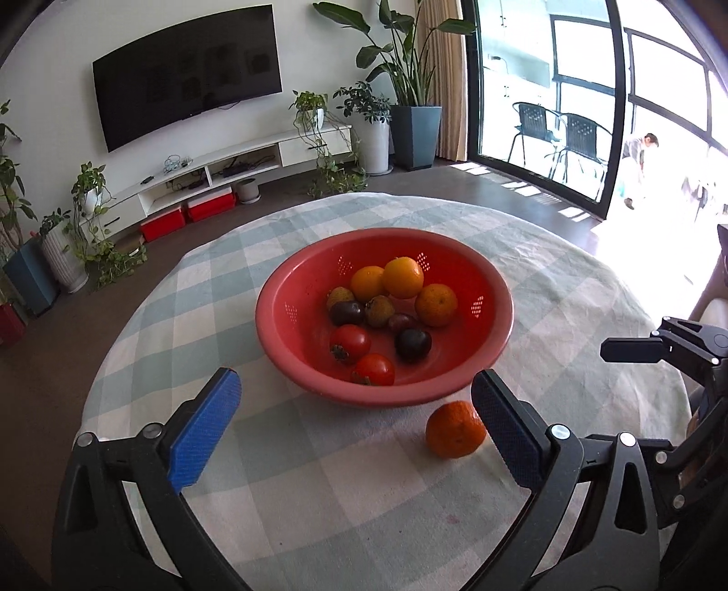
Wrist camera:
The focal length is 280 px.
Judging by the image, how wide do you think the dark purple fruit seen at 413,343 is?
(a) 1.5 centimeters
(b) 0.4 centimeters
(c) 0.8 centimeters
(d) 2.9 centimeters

d

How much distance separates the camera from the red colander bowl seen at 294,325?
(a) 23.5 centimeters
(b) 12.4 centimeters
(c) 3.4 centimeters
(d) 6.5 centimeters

a

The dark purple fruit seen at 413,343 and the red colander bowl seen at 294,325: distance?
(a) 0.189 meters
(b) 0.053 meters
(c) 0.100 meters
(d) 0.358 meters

c

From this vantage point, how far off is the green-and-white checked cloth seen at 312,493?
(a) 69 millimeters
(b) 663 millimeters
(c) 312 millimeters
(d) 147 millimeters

d

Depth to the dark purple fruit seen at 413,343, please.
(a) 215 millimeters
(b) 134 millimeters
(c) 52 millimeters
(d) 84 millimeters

a

